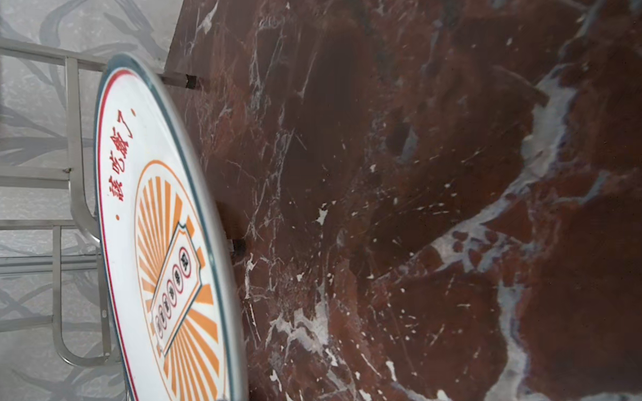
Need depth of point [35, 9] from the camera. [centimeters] Somewhere near 43.0 cm.
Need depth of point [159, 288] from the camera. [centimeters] Somewhere near 15.7 cm.
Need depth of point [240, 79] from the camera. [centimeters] Somewhere near 35.7 cm.
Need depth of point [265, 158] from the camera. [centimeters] Somewhere near 32.0 cm.
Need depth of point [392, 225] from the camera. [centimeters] Somewhere near 22.2 cm.
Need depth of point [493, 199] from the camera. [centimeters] Somewhere near 18.5 cm.
